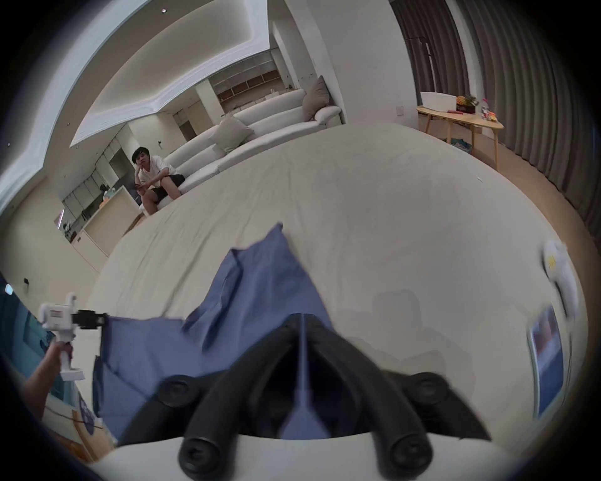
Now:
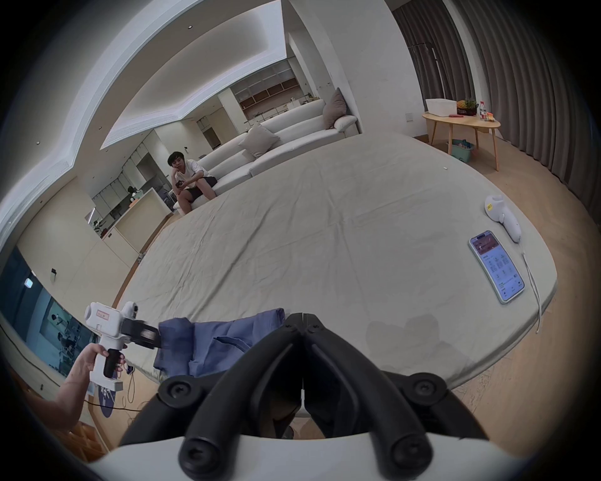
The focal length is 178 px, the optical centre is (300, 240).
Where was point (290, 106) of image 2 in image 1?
[268, 97]
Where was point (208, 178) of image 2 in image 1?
[174, 176]
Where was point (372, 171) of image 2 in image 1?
[371, 176]
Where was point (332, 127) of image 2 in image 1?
[313, 119]
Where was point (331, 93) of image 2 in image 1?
[312, 82]
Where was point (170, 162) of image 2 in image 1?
[134, 159]
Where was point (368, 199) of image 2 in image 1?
[371, 236]
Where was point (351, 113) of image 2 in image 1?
[335, 103]
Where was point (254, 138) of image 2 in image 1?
[225, 131]
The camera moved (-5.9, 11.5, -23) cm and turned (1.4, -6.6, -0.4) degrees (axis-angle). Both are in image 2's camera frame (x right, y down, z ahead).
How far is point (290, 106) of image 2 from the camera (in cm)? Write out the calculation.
Same point in image 1: (268, 97)
Lens distortion: too large to triangulate
Depth ≈ 302.8 cm
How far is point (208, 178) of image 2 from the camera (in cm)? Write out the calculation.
Same point in image 1: (174, 176)
Lens distortion: too large to triangulate
Depth ≈ 215.5 cm
